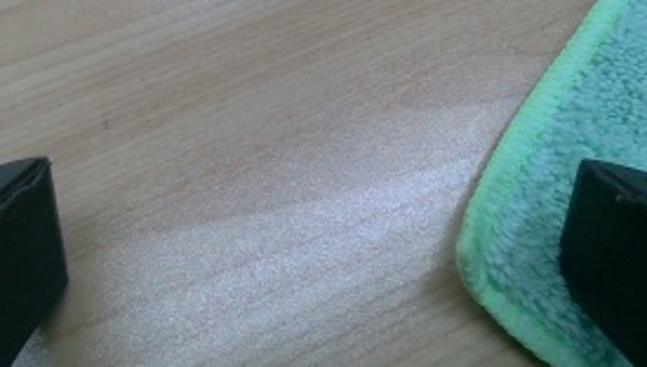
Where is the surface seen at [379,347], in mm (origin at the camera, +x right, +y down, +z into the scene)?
(10, 29, 92)

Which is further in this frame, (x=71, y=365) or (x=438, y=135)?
(x=438, y=135)

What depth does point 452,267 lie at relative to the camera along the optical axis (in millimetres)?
100

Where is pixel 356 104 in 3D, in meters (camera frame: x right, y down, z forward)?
(0.007, -0.017, 0.112)

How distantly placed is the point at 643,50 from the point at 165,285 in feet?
0.392

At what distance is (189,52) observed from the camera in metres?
0.114

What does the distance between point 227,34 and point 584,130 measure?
0.080 meters

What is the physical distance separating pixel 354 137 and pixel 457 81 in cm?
2.8

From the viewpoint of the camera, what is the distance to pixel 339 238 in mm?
100

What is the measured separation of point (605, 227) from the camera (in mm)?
80

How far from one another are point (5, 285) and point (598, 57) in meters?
0.128

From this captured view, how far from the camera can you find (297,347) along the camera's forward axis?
91mm

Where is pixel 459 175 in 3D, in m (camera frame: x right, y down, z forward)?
(0.028, -0.002, 0.108)

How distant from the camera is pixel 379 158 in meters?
0.108

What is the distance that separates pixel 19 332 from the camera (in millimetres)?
69

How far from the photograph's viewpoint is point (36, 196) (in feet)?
0.236

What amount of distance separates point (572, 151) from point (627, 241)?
1.21 inches

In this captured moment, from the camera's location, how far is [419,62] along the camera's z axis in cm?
11.9

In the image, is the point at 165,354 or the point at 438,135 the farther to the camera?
the point at 438,135

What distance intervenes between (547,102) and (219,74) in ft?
0.236
